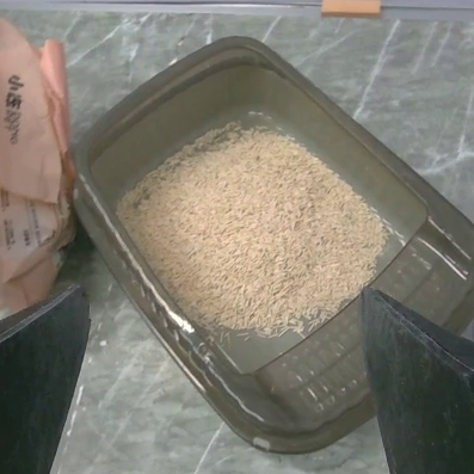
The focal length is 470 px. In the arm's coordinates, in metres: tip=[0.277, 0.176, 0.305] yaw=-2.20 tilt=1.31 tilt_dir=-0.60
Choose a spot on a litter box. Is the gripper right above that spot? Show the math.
Litter box: at (291, 392)
Spot straight below the gripper: (274, 388)
Error right in the image ≈ 0.012 m
Error up in the image ≈ -0.003 m
Image right, in the arm's axes = (cos(yaw), sin(yaw)) = (cos(-2.20), sin(-2.20)) = (-0.589, -0.808)
Image up, in the arm's axes = (-sin(yaw), cos(yaw)) = (0.808, -0.589)
Move = error right × image right + error up × image up = 0.012 × (-0.589, -0.808) + (-0.003) × (0.808, -0.589) = (-0.009, -0.008) m
Target = tip + move = (0.277, 0.176) + (-0.009, -0.008) = (0.268, 0.168) m
Length of the move = √((-0.009)² + (-0.008)²) = 0.012 m
Lined up (within 0.02 m)? 0.012 < 0.02, so yes
